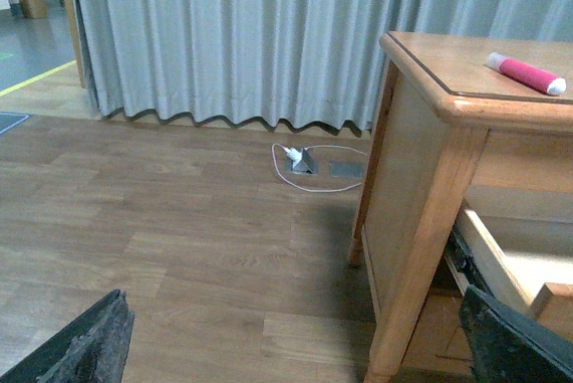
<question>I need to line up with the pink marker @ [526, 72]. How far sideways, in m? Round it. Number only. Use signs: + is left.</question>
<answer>-0.27</answer>
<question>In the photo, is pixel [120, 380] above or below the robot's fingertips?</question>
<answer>below</answer>
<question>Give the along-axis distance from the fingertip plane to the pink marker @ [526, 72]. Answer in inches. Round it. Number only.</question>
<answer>14</answer>
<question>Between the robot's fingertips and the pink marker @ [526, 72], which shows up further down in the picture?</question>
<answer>the robot's fingertips</answer>
